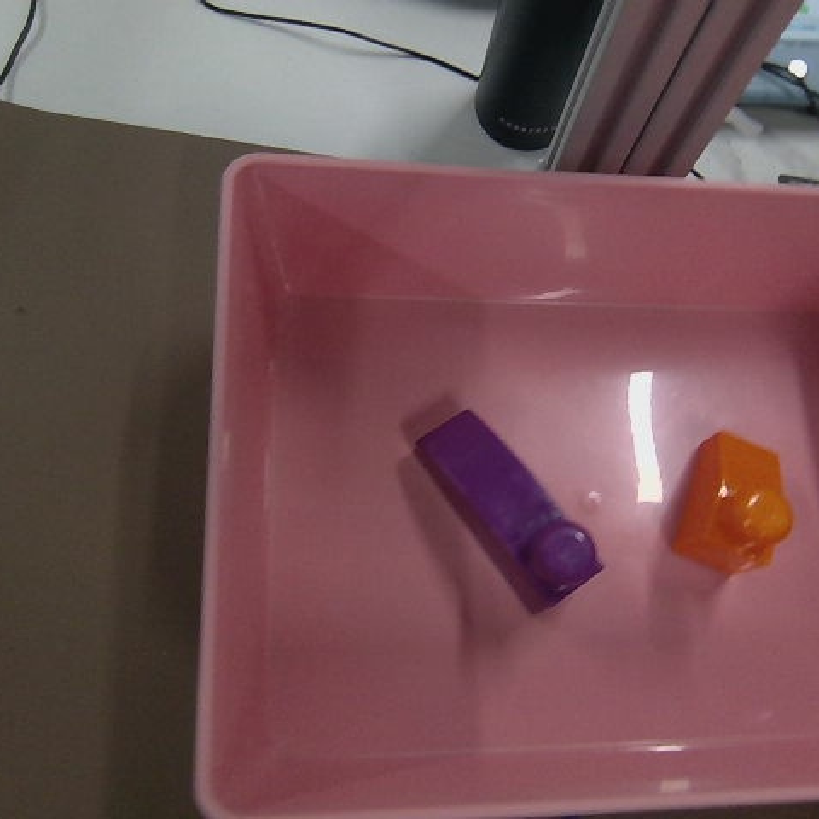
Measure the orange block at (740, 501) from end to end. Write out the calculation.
Physical size ≈ 6.1 cm
Opposite edges: (723, 570), (755, 446)
Apparent size = √((755 − 723)² + (570 − 446)²) = 128 px
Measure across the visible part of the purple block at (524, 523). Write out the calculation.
Physical size ≈ 9.5 cm
Opposite edges: (448, 421), (573, 590)
Apparent size = √((573 − 448)² + (590 − 421)²) = 210 px
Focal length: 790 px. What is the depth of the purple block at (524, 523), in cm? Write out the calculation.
Depth = focal length × physical size / apparent size = 790 × 9.5 / 210 = 35.7 cm
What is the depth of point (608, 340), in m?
0.41
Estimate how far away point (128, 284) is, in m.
0.39
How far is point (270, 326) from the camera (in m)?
0.38
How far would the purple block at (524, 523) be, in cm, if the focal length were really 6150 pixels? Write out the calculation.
Depth = focal length × physical size / apparent size = 6150 × 9.5 / 210 = 278.2 cm
